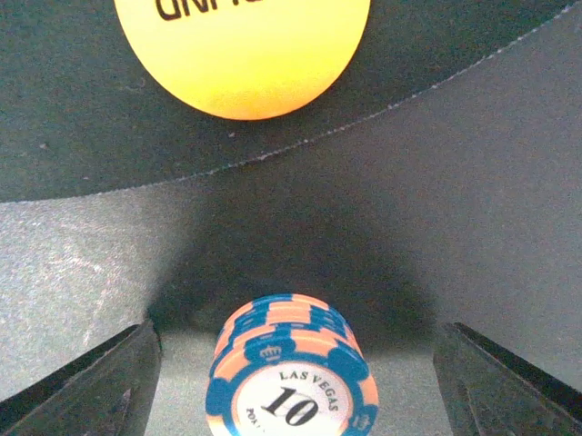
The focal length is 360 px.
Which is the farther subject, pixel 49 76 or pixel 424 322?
pixel 424 322

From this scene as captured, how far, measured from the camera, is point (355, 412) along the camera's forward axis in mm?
83

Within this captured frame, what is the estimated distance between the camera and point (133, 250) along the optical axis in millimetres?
89

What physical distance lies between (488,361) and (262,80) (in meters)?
0.072

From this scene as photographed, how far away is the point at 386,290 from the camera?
94mm

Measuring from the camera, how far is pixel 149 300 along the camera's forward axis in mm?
93

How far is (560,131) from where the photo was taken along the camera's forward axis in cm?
8.2

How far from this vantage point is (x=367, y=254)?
0.298 ft

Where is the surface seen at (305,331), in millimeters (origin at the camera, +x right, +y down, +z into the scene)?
(4, 25, 79)

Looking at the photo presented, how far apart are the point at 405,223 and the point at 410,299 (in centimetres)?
2.2

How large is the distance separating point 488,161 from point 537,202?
0.018m

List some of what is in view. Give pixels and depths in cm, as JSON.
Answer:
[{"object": "orange button", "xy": [244, 54], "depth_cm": 7.1}]

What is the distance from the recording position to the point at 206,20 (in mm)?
68

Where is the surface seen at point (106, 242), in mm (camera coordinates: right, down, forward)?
(-45, 6, 88)

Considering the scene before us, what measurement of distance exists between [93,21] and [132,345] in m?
0.070

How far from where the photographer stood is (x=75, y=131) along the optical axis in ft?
0.255
